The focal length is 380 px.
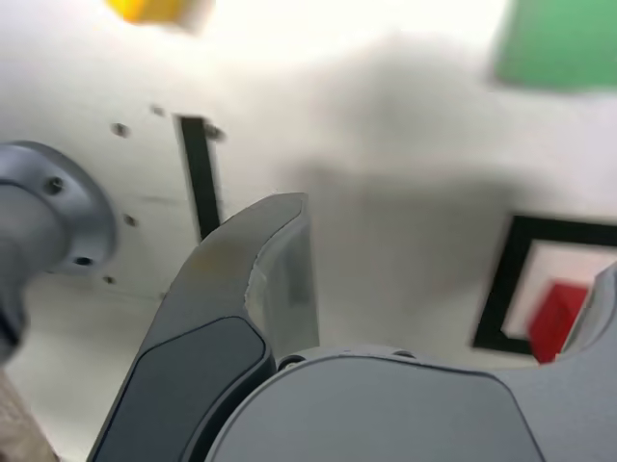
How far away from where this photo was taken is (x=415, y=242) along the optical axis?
0.738ft

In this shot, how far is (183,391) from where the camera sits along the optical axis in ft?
0.210

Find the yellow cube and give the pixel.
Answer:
[154, 9]

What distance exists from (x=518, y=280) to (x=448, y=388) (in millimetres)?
197

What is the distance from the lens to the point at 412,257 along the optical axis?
231 millimetres

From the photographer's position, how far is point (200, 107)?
0.213m

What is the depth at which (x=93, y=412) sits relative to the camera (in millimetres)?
431

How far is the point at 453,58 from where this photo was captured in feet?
0.566

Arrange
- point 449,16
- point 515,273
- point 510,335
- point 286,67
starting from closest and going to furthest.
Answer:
1. point 449,16
2. point 286,67
3. point 515,273
4. point 510,335

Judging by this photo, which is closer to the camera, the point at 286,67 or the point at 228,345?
the point at 228,345

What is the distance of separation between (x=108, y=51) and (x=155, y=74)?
29 mm

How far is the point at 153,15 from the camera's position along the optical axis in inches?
6.59

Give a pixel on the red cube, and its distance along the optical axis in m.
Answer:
(559,320), 0.204 m

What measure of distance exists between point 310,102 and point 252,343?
0.510ft

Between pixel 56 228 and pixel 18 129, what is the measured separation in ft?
0.235

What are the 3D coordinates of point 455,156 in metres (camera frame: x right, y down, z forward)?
(0.078, -0.039, 0.194)

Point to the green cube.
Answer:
[569, 43]

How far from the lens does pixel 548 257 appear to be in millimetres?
211

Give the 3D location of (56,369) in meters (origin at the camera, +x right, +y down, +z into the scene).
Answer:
(-0.267, 0.148, 0.400)
